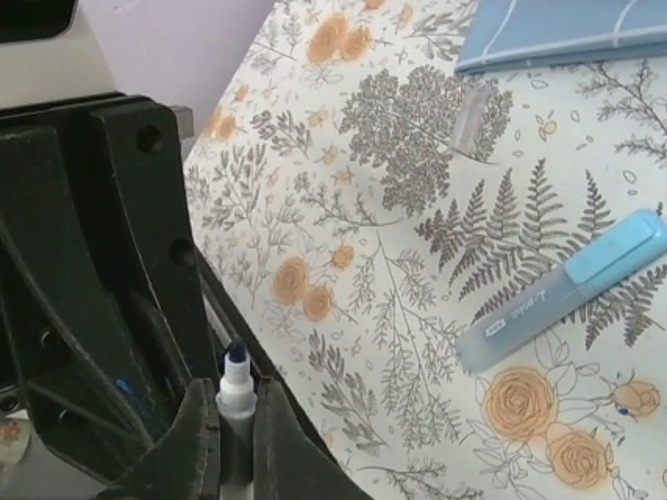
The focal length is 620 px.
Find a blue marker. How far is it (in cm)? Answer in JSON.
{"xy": [641, 238], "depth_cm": 28.2}
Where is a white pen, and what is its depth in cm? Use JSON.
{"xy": [238, 399], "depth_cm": 11.8}
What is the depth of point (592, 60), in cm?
33.6
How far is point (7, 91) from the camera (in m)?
0.167
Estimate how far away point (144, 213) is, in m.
0.169
